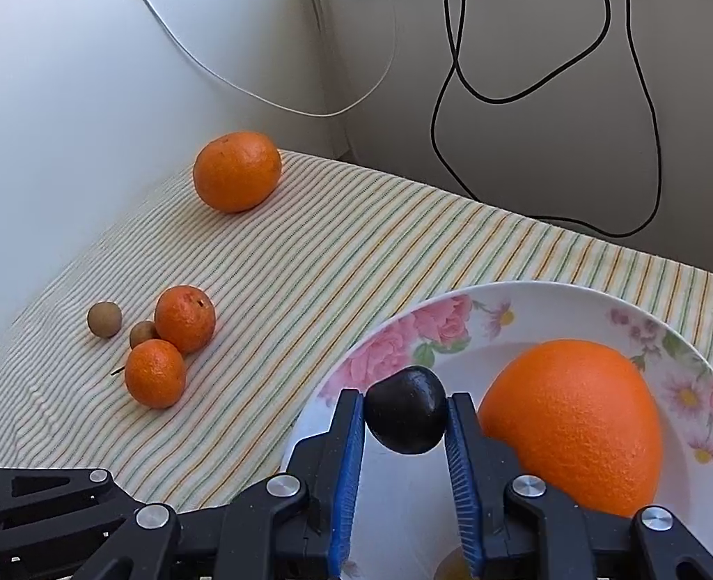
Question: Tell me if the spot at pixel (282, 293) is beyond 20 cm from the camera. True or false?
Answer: True.

